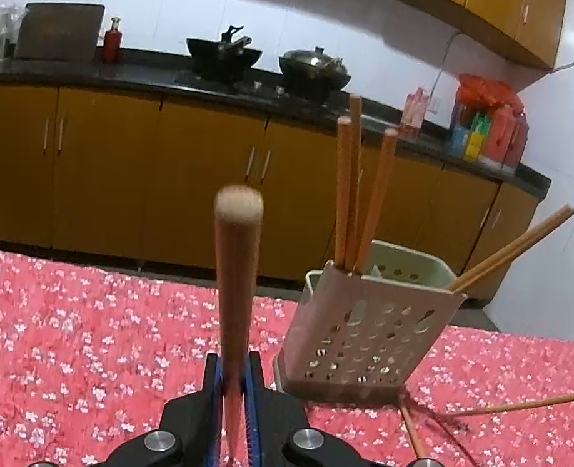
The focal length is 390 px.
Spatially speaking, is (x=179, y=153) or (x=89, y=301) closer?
(x=89, y=301)

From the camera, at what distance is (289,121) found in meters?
1.377

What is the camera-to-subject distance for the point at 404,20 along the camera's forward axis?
1827mm

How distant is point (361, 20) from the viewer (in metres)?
1.786

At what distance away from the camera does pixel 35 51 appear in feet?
4.643

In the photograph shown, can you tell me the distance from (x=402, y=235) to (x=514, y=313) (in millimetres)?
906

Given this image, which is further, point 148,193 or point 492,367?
point 148,193

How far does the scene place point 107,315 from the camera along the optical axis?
35.7 centimetres

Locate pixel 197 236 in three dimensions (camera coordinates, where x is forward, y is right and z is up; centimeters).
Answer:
(150.4, -35.4, -1.2)

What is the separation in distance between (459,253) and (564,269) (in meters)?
0.611

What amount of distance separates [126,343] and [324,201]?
1277 mm

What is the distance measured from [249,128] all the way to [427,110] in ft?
4.114

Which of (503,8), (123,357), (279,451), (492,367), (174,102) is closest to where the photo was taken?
(279,451)

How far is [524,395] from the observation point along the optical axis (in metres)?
0.443

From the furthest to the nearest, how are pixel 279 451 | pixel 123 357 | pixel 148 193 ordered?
1. pixel 148 193
2. pixel 123 357
3. pixel 279 451

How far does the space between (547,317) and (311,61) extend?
170.1 centimetres

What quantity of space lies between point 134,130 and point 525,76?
7.444ft

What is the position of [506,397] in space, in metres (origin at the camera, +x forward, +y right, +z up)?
(0.426, 0.304, -0.208)

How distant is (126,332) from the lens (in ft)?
1.136

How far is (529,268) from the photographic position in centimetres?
185.1

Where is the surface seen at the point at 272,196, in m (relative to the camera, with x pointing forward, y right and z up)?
(1.496, -0.053, 0.144)

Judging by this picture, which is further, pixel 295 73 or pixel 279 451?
pixel 295 73

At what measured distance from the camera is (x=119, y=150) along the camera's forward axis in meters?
1.276
